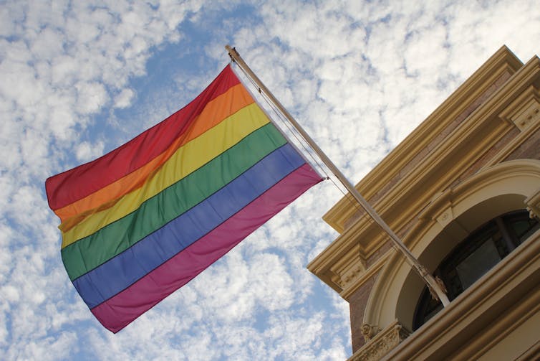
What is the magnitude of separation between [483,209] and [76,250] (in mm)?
6578

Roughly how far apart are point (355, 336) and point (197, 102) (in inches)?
184

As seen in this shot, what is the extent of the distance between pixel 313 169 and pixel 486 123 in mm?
3258

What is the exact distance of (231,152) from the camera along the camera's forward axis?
11406 millimetres

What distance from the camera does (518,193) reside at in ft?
33.1

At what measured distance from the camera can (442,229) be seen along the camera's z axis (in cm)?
1121

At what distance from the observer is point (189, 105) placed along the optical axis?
12.2 m

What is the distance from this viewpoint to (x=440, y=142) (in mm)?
12500

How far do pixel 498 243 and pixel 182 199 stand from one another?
16.1 feet

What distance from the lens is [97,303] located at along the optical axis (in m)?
11.2

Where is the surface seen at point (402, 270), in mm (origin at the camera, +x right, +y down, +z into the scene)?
(2122, 1449, 11430)

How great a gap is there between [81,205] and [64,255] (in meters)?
0.93

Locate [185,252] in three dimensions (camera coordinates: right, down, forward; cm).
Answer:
(-128, 110, 1080)

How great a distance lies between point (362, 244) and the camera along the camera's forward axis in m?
12.7

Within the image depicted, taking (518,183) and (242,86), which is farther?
(242,86)

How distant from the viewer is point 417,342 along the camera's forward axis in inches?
307

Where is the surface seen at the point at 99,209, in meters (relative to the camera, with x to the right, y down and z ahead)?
(-2.91, 0.50, 12.11)

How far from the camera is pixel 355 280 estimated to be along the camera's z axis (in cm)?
1216

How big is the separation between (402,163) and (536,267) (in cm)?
651
